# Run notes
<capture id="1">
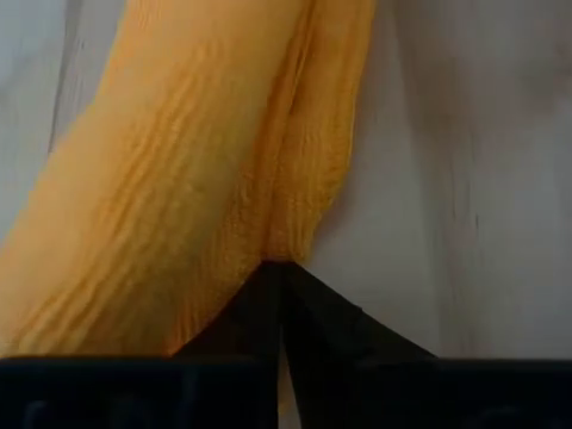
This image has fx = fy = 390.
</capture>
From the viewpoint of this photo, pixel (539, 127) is 0.097 m away.
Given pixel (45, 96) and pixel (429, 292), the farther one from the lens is pixel (45, 96).
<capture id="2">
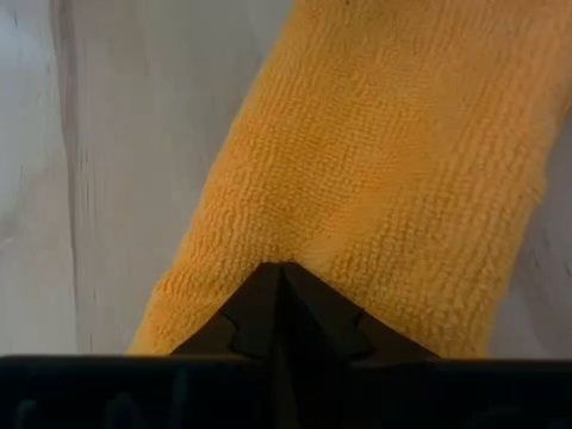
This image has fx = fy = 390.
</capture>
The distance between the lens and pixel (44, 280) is 0.119 m.
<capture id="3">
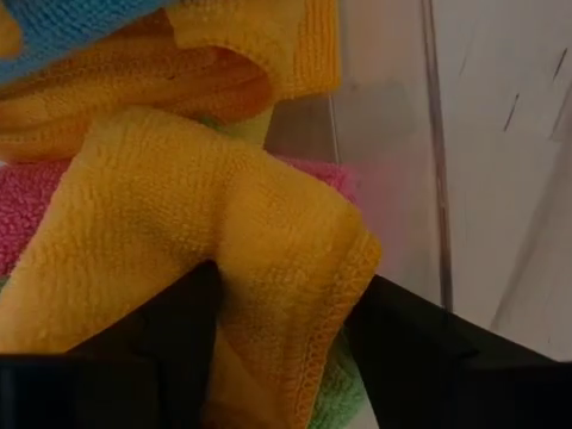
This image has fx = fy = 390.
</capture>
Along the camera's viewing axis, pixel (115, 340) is 0.060 m out.
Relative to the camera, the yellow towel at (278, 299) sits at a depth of 0.086 m.
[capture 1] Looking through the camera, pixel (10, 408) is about 0.034 m away.
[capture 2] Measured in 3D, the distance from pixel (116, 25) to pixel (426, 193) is 0.131 m.
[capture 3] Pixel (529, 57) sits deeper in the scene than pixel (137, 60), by 0.041 m.
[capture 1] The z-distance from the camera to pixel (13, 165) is 0.123 m.
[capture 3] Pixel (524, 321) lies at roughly 0.161 m from the camera.
